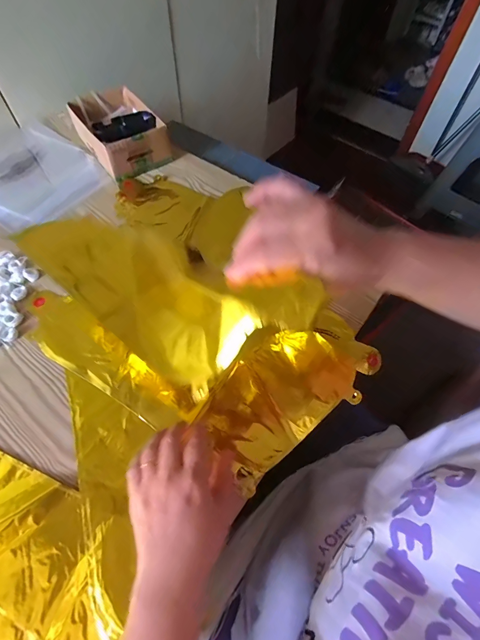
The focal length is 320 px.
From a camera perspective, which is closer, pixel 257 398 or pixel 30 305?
pixel 257 398

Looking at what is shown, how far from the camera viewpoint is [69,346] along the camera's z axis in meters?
0.425

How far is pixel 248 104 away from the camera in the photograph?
143.1 centimetres

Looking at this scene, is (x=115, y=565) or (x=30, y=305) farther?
(x=30, y=305)

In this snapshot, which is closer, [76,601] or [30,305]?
[76,601]

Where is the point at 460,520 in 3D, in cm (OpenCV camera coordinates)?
(14.9, 13.5, 21.5)

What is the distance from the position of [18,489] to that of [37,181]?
0.544 metres

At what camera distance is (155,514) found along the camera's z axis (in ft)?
0.870

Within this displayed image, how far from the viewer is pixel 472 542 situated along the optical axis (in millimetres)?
205

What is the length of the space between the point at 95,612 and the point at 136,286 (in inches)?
11.94

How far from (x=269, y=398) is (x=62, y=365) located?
268 mm

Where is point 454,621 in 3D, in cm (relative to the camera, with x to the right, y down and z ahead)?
(12.6, 17.8, 18.8)

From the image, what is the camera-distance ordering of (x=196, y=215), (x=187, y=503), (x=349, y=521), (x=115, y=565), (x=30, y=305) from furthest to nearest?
1. (x=196, y=215)
2. (x=30, y=305)
3. (x=349, y=521)
4. (x=115, y=565)
5. (x=187, y=503)

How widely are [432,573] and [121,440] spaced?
0.304 metres

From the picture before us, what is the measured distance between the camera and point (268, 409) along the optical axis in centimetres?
36.4

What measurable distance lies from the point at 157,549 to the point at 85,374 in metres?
0.231

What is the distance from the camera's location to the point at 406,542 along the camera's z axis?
0.760ft

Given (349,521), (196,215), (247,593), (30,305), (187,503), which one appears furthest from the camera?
(196,215)

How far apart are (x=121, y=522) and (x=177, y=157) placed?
62.0 centimetres

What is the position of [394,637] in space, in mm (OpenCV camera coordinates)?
(90, 185, 185)

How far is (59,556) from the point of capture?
0.303 meters

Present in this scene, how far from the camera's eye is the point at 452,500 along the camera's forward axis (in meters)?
0.225

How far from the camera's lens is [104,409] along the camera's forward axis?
0.380m
